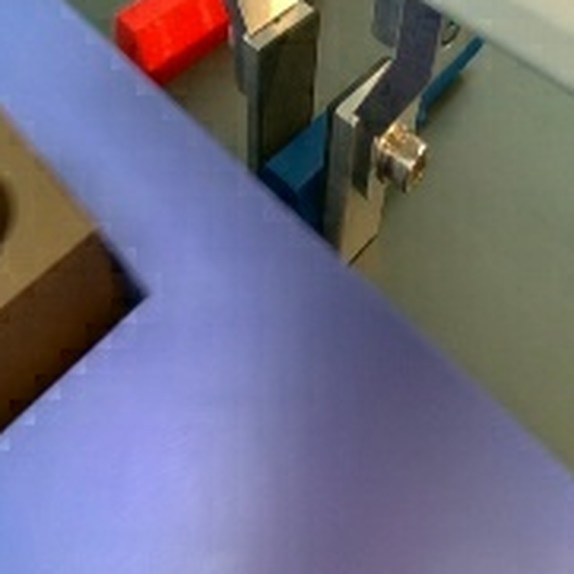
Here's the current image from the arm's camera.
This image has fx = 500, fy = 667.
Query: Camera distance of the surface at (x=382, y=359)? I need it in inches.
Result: 2.6 in
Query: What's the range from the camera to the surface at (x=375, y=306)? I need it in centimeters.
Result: 7.0 cm
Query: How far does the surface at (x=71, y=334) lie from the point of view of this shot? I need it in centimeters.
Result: 6.8 cm
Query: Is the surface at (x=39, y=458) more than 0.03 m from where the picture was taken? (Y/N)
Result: Y
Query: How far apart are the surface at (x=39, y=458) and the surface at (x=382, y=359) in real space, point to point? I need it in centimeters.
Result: 4.4 cm
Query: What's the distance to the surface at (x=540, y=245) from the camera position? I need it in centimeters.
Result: 14.8 cm
